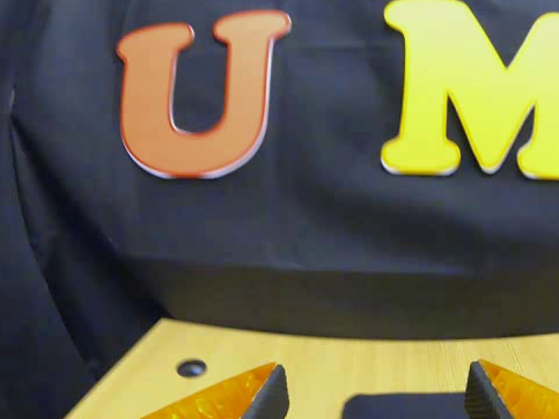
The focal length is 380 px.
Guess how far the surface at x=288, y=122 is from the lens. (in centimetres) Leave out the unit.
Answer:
52.9
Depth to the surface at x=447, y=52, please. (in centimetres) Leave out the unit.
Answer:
42.8
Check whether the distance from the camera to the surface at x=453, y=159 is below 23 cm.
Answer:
no
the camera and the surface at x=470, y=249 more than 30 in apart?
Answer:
no
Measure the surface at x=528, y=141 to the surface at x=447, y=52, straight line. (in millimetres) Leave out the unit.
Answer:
184
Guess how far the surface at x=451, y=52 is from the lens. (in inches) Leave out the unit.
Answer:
16.8
